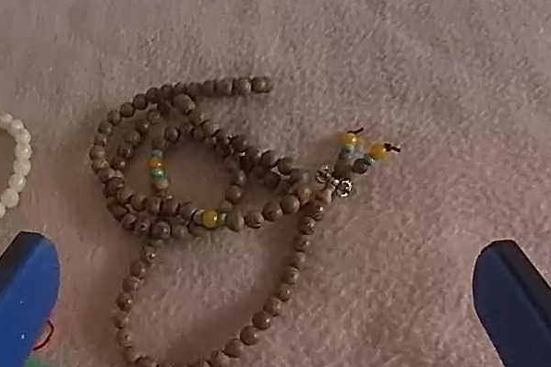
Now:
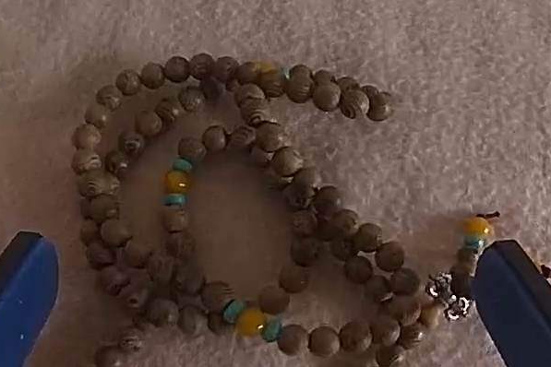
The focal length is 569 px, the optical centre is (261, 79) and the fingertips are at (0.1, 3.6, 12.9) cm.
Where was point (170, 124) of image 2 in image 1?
[144, 133]
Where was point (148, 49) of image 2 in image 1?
[121, 97]
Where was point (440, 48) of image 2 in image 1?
[304, 42]
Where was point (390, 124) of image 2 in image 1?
[277, 96]
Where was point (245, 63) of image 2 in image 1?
[177, 84]
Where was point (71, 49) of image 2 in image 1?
[76, 110]
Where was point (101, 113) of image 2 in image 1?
[102, 138]
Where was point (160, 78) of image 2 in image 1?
[132, 110]
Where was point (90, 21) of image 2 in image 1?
[83, 92]
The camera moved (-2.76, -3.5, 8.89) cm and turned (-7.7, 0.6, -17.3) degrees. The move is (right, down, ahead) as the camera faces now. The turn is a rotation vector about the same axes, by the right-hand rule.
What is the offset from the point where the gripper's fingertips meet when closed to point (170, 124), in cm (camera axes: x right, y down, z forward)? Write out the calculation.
Match in image 1: (144, 133)
Lens distortion: small
Corrected for the turn = (144, 133) rotated by (7.7, -0.6, 17.3) degrees = (138, 19)
Parallax in y = 19 − 124 = -105 px
Pixels from centre = 19 − 79 = -60 px
Depth = (focal length × move down − pixels from centre × move ahead) ÷ parallax = (569 × (-3.5) − (-60) × 8.89) ÷ (-105) = (-1991.5 − (-533.4)) ÷ (-105) = -1458.1 ÷ (-105) = 13.9 cm
Right of the camera = (x − centre x) × depth ÷ focal length = (170 − 261) × 13.9 ÷ 569 = -2.2 cm
Down from the camera = (y − centre y) × depth ÷ focal length = (124 − 79) × 13.9 ÷ 569 = 1.1 cm
Offset = (right, down, depth) − fingertips = (-2.2, 1.1, 13.9) − (0.1, 3.6, 12.9) = (-2.3, -2.5, 1.0) cm
Between the fingers? no
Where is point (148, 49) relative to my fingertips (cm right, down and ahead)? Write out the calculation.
Match in image 1: (121, 97)
Lens distortion: small
Corrected for the turn = (121, 97) rotated by (7.7, -0.6, 17.3) degrees = (126, -23)
Parallax in y = -23 − 49 = -72 px
Pixels from centre = -23 − 79 = -102 px
Depth = (focal length × move down − pixels from centre × move ahead) ÷ parallax = (569 × (-3.5) − (-102) × 8.89) ÷ (-72) = (-1991.5 − (-906.78)) ÷ (-72) = -1084.72 ÷ (-72) = 15.1 cm
Right of the camera = (x − centre x) × depth ÷ focal length = (148 − 261) × 15.1 ÷ 569 = -3.0 cm
Down from the camera = (y − centre y) × depth ÷ focal length = (49 − 79) × 15.1 ÷ 569 = -0.8 cm
Offset = (right, down, depth) − fingertips = (-3.0, -0.8, 15.1) − (0.1, 3.6, 12.9) = (-3.1, -4.4, 2.2) cm
Between the fingers? no
